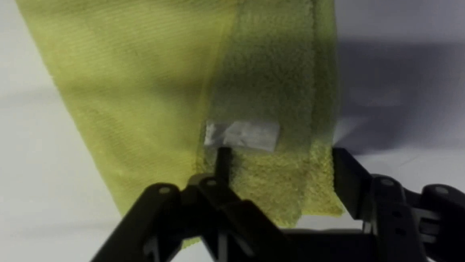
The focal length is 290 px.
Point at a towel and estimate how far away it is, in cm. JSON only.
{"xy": [153, 43], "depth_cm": 14.1}
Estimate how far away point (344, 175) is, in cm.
14.9
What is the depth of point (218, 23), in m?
0.14
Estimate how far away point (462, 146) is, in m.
0.16
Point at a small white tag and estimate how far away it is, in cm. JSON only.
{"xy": [251, 134], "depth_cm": 15.4}
